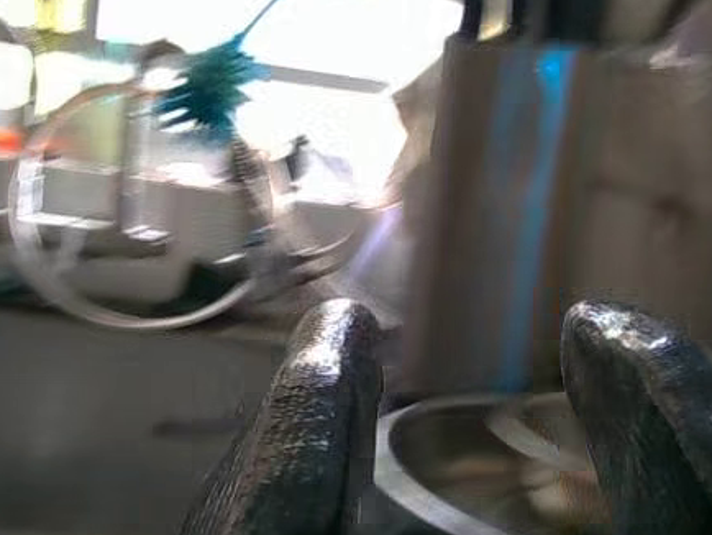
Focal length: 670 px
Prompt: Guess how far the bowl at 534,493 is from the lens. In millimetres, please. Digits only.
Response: 264

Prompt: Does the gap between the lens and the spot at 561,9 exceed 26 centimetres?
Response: Yes.

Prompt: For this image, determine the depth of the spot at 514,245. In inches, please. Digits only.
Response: 15.4

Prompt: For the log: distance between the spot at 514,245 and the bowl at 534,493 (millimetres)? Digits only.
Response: 169

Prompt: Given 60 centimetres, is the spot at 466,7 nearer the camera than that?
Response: Yes.

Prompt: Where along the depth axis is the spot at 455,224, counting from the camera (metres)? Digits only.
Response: 0.401

